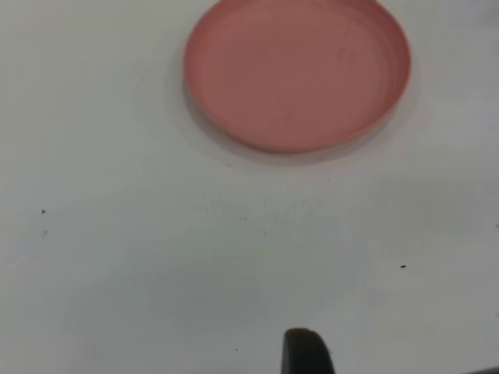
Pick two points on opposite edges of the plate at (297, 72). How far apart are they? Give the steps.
Physical size: about 19.7 cm
Opposite edges: (184, 76), (408, 76)
Size in pixels = 408 - 184 = 224 px
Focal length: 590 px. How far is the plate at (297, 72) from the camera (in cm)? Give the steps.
Distance from the camera = focal length * physical size / size in pixels = 590 * 19.7 / 224 = 51.9 cm
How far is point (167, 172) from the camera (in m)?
0.510
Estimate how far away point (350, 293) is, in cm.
44.8
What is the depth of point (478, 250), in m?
0.456
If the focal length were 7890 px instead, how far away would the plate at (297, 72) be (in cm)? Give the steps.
Distance from the camera = focal length * physical size / size in pixels = 7890 * 19.7 / 224 = 693.9 cm
